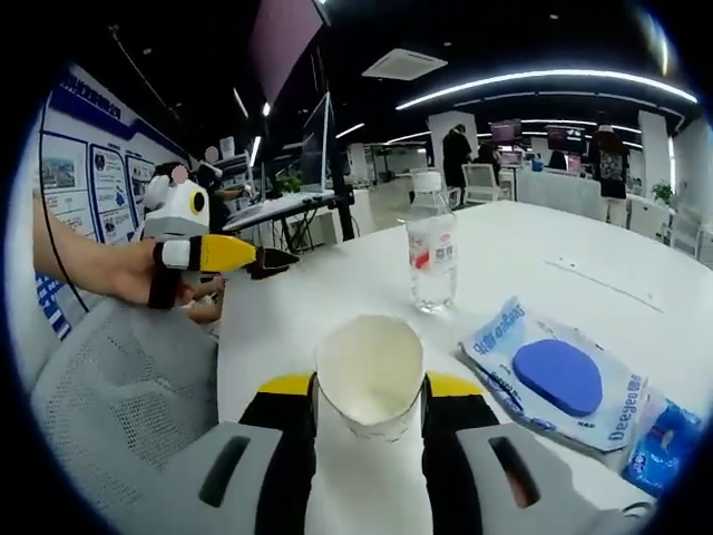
Compare the depth of point (511, 254) and point (462, 349); which is closer to the camera? Tell me briefly.

Point (462, 349), I think.

How far off is point (193, 326) from whoever took this picture? Tell me briefly.

Estimated at 0.268 m.

What's the range from the camera to point (310, 207)? Tell me briefly.

Looks like 0.503 m.

Any idea how far point (187, 337) is from point (310, 207)? Tell me briefly.

Roughly 0.369 m.

point (413, 447) vs point (221, 414), which is further away
Answer in a sentence.

It would be point (221, 414).

what depth is point (187, 337) at
Answer in a sentence.

I'd estimate 0.236 m.

Find the distance between point (462, 349) and point (413, 447). Answer in a sentence.

They're about 0.112 m apart.

What's the distance between point (221, 414) and point (511, 254)? Answer in a sentence.

My estimate is 0.550 m.

